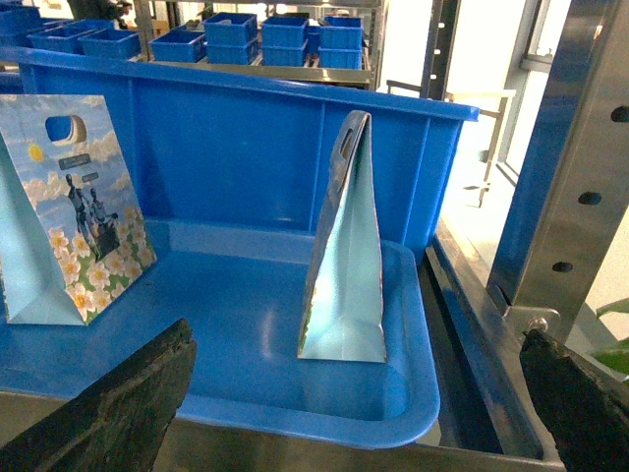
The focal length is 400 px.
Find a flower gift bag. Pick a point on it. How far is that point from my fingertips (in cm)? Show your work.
Where the fingertips would meet: pixel (355, 334), depth ≈ 10.1 cm
Flower gift bag: pixel (75, 246), depth ≈ 28.3 cm
Ahead = object depth − fingertip depth = 28.3 − 10.1 = 18.2 cm
Right of the fingertips ≈ -18.6 cm
Down from the fingertips ≈ -2.3 cm
Distance = √(ahead² + right² + down²) = √(18.2² + (-18.6)² + (-2.3)²) = 26.1 cm
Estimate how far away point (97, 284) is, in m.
0.302
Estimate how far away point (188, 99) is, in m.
0.383
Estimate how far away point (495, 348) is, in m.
0.261
